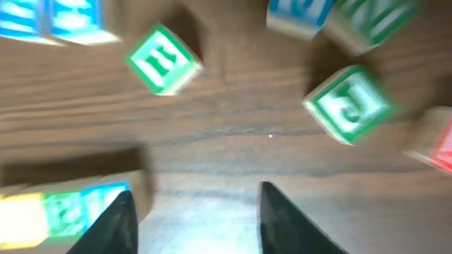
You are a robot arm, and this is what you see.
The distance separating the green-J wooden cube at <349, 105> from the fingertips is 11.3cm.
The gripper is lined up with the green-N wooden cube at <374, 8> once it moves 9.2cm to the right and 4.1cm up.
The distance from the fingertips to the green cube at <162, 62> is 10.7cm.
